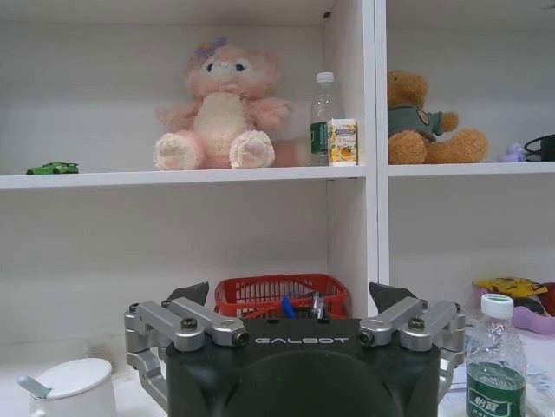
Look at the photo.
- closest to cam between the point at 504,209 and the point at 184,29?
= point at 184,29
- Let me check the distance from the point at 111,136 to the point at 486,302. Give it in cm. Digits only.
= 72.5
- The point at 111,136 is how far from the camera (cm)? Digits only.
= 71.8
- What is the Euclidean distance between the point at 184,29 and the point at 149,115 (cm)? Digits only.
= 19.5
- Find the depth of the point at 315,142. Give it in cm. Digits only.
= 63.3
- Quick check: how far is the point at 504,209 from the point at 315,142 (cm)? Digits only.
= 54.7
